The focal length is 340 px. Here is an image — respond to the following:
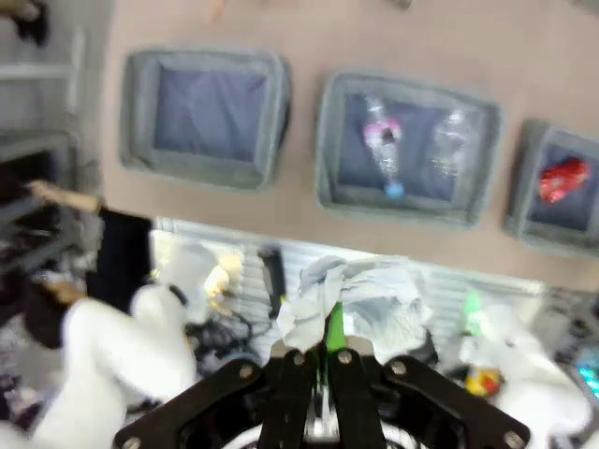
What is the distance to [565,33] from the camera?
1.414 ft

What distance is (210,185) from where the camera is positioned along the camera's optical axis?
1.780 ft

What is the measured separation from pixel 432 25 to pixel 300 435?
60.9 centimetres

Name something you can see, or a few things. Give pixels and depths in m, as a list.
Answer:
- wad (360, 294): 0.145 m

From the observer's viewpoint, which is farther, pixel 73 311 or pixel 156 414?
pixel 73 311

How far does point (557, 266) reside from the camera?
60.0 centimetres

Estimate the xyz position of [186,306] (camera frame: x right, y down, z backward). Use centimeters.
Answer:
(-24.5, 16.1, -67.3)

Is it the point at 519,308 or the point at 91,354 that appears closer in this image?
the point at 91,354

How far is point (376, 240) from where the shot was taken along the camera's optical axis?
62.7 cm

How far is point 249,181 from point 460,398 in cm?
54.8

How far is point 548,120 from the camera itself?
1.650 ft

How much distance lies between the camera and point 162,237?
2.734ft

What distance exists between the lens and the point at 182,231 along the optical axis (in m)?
0.825

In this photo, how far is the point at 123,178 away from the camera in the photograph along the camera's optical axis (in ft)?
2.096

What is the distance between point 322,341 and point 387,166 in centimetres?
45.2

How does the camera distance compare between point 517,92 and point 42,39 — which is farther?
point 42,39

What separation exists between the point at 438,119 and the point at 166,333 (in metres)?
0.601

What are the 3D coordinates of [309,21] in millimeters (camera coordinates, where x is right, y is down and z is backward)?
(10, -351, -501)
